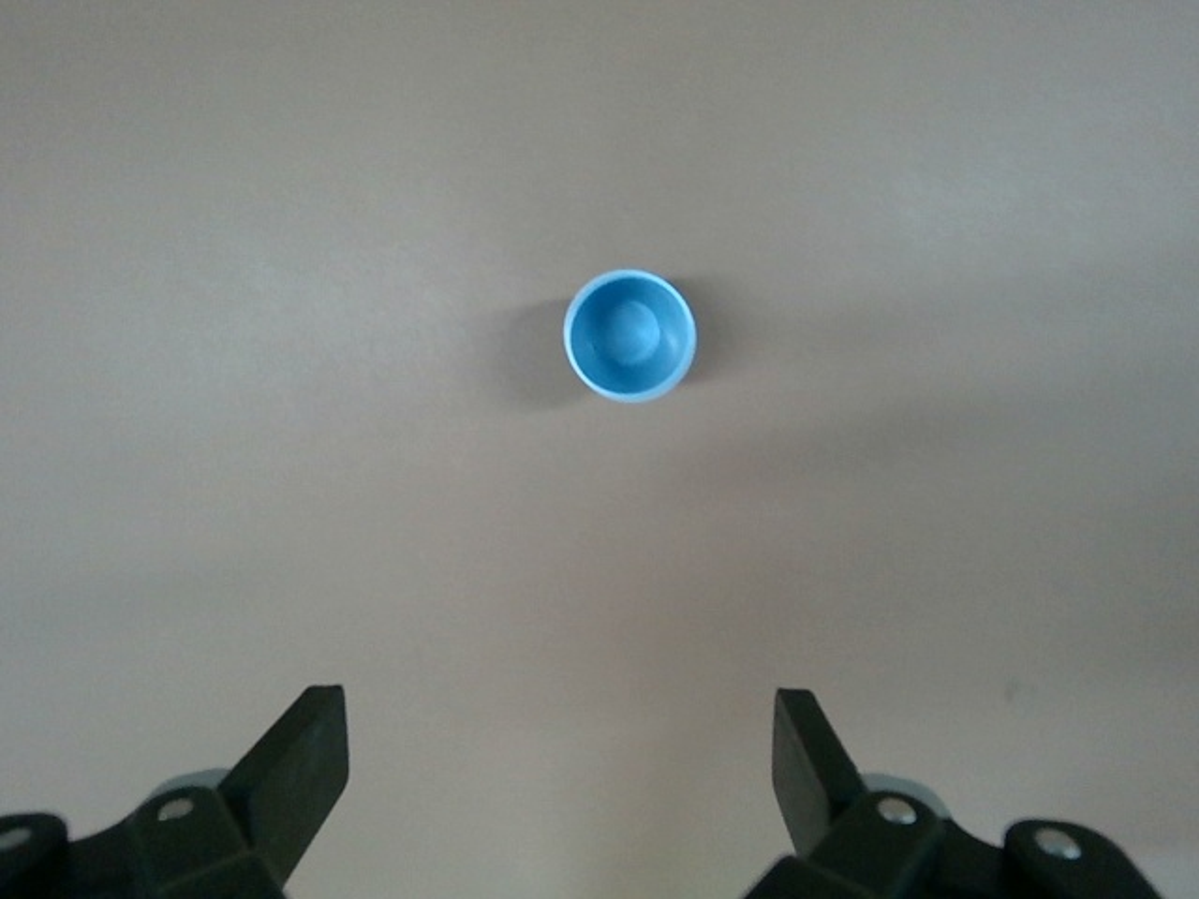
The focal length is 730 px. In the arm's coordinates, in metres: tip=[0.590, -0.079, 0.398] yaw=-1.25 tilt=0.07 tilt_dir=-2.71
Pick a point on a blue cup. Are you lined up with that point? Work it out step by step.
Blue cup: pixel (630, 326)
Where the gripper would land: (588, 459)
Offset right in the picture ≈ 0.033 m
Offset up in the picture ≈ 0.099 m
Picture right, in the arm's axes = (cos(yaw), sin(yaw)) = (cos(-1.25), sin(-1.25)) = (0.315, -0.949)
Picture up, in the arm's axes = (-sin(yaw), cos(yaw)) = (0.949, 0.315)
Move = offset right × picture right + offset up × picture up = 0.033 × (0.315, -0.949) + 0.099 × (0.949, 0.315) = (0.104, 0.000) m
New position = tip + move = (0.590, -0.079) + (0.104, 0.000) = (0.694, -0.079) m
Distance to move = √(0.104² + 0.000²) = 0.104 m
Lined up (within 0.02 m)? 0.104 ≥ 0.02, so no
